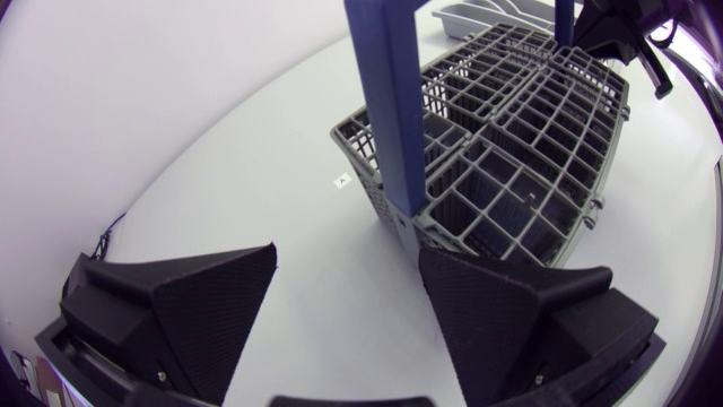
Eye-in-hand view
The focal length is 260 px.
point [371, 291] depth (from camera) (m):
0.212
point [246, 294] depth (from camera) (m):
0.076
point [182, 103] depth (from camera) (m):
0.448
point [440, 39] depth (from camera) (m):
0.437
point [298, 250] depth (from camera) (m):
0.260
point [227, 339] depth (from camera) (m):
0.062
